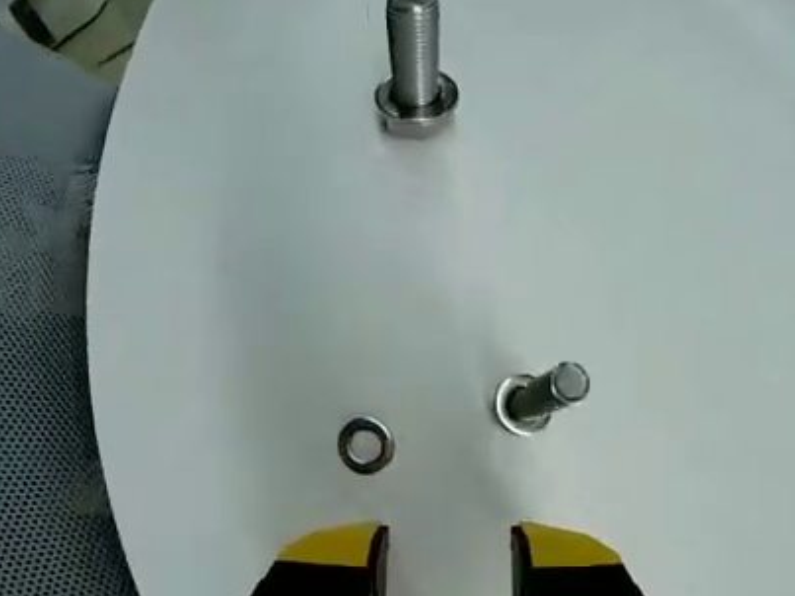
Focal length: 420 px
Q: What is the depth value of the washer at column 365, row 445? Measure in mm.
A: 143 millimetres
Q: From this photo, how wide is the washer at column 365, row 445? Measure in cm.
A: 2 centimetres
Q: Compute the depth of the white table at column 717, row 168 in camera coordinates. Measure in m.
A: 0.17 metres
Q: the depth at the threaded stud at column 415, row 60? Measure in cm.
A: 13 centimetres
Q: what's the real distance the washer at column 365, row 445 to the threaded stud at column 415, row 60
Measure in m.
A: 0.15 metres
